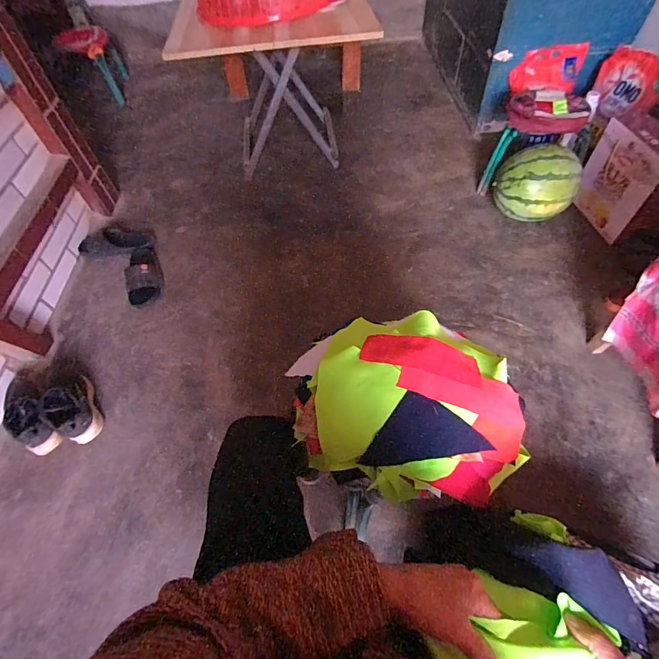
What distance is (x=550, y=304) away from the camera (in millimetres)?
1192

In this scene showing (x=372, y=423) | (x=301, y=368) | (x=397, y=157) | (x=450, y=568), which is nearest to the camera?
(x=450, y=568)

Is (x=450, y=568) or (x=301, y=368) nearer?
(x=450, y=568)

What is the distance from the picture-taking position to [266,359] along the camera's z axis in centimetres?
109.9

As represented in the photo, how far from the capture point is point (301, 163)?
1.529m

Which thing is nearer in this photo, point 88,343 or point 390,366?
point 390,366

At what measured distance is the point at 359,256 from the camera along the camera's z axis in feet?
4.373

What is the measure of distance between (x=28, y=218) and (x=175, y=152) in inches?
30.93

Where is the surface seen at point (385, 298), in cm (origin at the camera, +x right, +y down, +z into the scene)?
(18.7, -10.2, 123.6)

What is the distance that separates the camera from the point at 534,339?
1.123m

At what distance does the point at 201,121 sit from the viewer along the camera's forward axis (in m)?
1.842

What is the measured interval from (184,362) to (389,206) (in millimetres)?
959

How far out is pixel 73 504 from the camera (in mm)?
915

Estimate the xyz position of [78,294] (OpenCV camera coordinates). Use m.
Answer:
(-0.844, -0.118, 1.255)

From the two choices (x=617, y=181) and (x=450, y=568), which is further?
(x=617, y=181)

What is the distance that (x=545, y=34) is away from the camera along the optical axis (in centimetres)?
138.0

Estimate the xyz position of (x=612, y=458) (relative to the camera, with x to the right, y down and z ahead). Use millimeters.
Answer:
(701, 318, 922)

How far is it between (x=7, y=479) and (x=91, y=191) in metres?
1.027

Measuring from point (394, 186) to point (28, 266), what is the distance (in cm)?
130.7

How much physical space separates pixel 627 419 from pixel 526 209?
71.8 centimetres

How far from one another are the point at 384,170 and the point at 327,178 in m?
0.252

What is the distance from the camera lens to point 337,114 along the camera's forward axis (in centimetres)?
194.2

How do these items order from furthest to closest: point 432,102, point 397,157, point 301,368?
point 432,102
point 397,157
point 301,368
